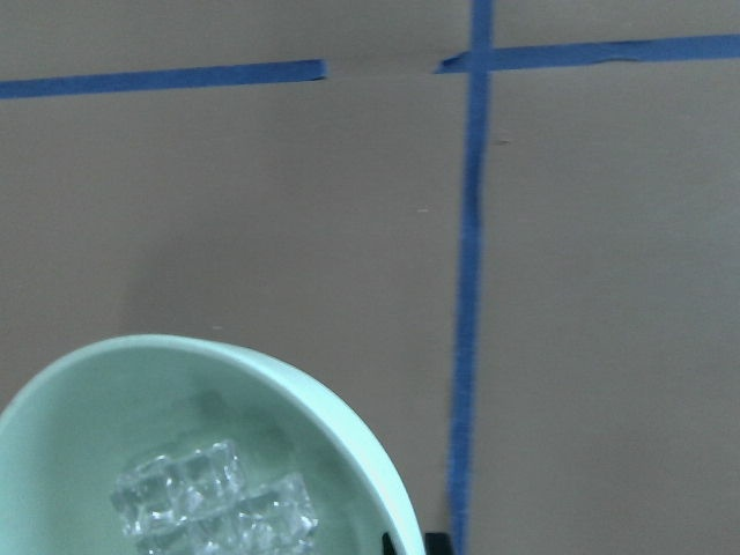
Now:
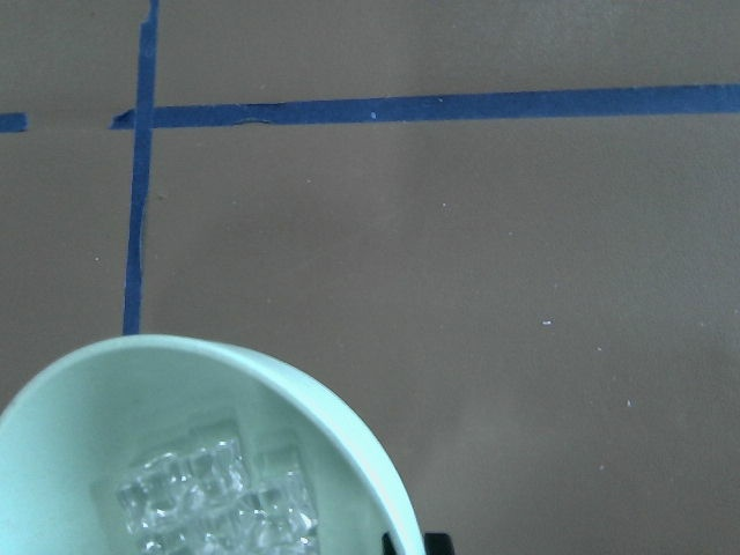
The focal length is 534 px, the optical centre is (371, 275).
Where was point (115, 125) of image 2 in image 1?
[443, 69]
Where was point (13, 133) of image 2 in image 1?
[309, 81]
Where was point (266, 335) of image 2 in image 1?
[641, 281]
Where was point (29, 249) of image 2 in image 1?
[333, 203]
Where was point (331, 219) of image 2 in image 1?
[715, 156]
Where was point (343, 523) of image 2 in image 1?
out of view
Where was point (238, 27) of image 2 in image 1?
out of view
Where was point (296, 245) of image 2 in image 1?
[674, 185]
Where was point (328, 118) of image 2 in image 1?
[708, 55]
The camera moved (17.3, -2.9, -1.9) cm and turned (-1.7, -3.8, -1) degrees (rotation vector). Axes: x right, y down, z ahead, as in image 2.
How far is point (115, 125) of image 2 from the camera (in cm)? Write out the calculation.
In image 1: (443, 69)
Lens distortion: small
With the camera's turn undone = (443, 69) rotated by (1.7, 3.8, 1) degrees = (484, 50)
Parallax in x = 484 - 115 = 369 px
Pixels from centre = 484 - 371 = 113 px
Depth = (focal length * move right - pixels from centre * move ahead) / parallax = (534 * 17.3 - 113 * (-1.9)) / 369 = (9238.2 - (-214.7)) / 369 = 9452.9 / 369 = 25.6 cm
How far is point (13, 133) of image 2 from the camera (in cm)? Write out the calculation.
In image 1: (309, 81)
Lens distortion: small
With the camera's turn undone = (309, 81) rotated by (1.7, 3.8, 1) degrees = (348, 63)
Parallax in x = 348 - 13 = 335 px
Pixels from centre = 348 - 371 = -23 px
Depth = (focal length * move right - pixels from centre * move ahead) / parallax = (534 * 17.3 - (-23) * (-1.9)) / 335 = (9238.2 - 43.7) / 335 = 9194.5 / 335 = 27.4 cm
